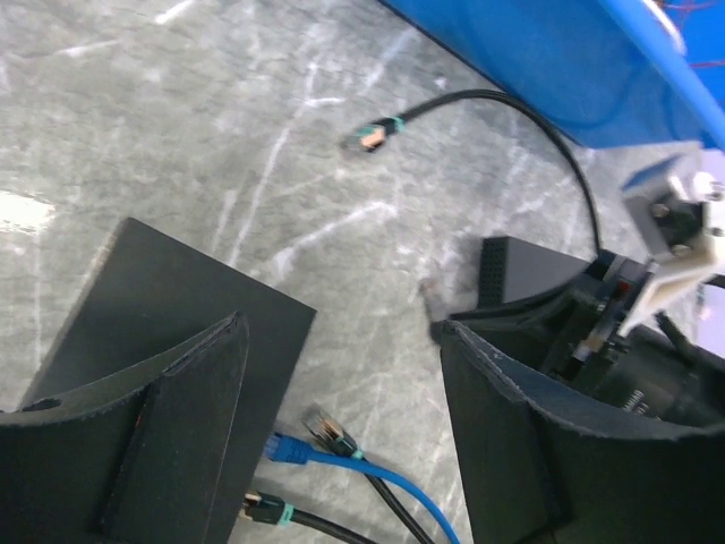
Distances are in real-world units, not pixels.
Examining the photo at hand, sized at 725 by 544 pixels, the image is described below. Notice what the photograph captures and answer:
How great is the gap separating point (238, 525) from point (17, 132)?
209 mm

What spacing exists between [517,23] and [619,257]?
0.527ft

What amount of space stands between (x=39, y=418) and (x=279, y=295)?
0.155 metres

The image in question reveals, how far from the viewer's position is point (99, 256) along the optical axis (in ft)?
0.633

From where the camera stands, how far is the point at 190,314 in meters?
0.193

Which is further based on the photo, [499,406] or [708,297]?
[708,297]

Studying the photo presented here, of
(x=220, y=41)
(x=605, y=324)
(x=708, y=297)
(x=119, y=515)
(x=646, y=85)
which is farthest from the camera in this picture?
(x=708, y=297)

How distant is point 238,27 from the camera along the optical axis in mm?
233

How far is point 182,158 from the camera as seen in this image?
21.5cm

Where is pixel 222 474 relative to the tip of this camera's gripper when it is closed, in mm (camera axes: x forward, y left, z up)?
(51, 57, -73)

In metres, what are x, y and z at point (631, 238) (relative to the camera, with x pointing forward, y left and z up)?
(0.526, -0.324, 0.044)

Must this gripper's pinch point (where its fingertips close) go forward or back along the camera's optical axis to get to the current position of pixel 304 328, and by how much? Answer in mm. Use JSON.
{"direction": "forward", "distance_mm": 77}

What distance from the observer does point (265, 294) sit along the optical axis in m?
0.214

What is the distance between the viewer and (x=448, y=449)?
0.327m

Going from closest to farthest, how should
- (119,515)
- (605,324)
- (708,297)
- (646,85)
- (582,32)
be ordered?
1. (119,515)
2. (605,324)
3. (582,32)
4. (646,85)
5. (708,297)

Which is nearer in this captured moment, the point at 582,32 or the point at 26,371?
the point at 26,371

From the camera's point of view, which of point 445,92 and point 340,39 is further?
point 445,92

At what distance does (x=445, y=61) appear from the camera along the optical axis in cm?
33.1

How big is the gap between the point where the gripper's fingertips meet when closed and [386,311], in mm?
145

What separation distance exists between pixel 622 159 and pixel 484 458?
0.532 m

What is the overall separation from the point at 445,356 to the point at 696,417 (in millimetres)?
148

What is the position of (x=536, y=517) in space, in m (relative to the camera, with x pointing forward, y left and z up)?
(0.071, -0.028, -0.039)

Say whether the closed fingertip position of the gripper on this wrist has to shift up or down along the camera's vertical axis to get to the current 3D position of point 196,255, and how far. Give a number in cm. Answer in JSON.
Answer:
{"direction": "up", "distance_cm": 2.6}

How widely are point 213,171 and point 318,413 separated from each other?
0.146m

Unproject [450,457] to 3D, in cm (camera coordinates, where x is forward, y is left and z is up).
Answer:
(32.9, -6.7, -13.6)

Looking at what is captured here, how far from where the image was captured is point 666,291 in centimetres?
19.6

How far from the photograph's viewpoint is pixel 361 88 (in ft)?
0.925
